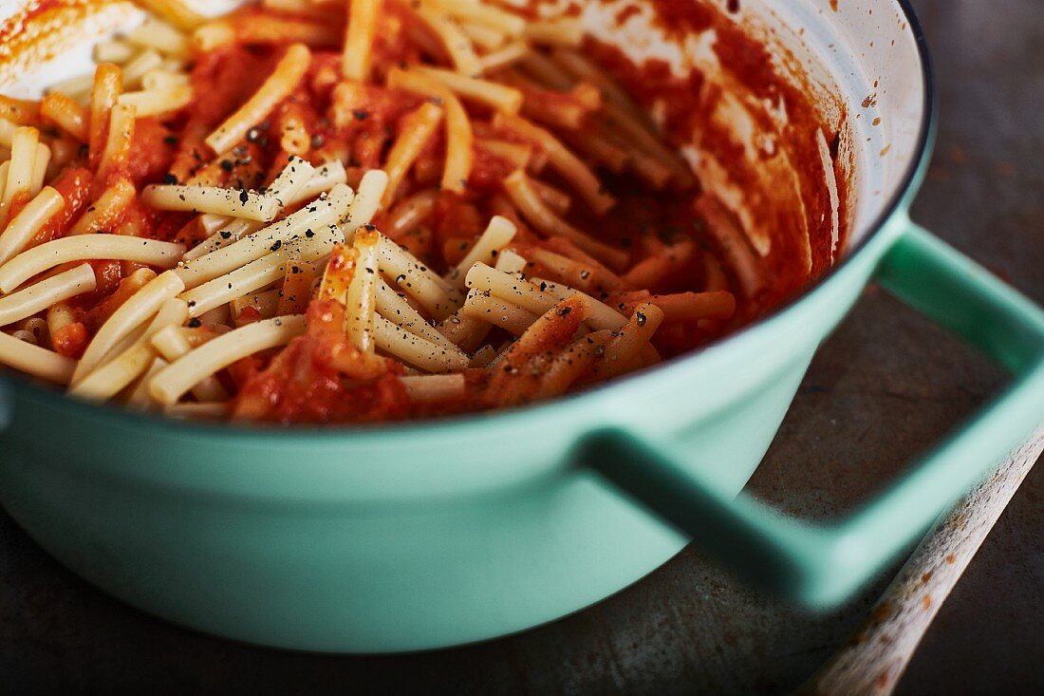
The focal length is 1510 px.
The pasta noodle seen at (219,354) — real length? In centimetres, please.
4.2 cm

I need the width of the pasta noodle seen at (219,354). In centimetres, please.
0.7 cm

